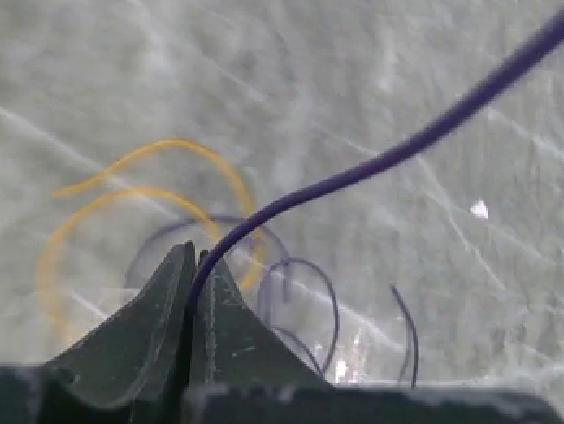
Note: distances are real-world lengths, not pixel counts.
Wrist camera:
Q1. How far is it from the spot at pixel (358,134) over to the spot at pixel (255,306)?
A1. It comes to 9.9 centimetres.

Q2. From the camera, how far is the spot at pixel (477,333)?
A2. Roughly 33.2 centimetres.

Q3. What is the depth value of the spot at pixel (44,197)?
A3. Its depth is about 29.7 centimetres.

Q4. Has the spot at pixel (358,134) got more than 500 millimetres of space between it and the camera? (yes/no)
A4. no

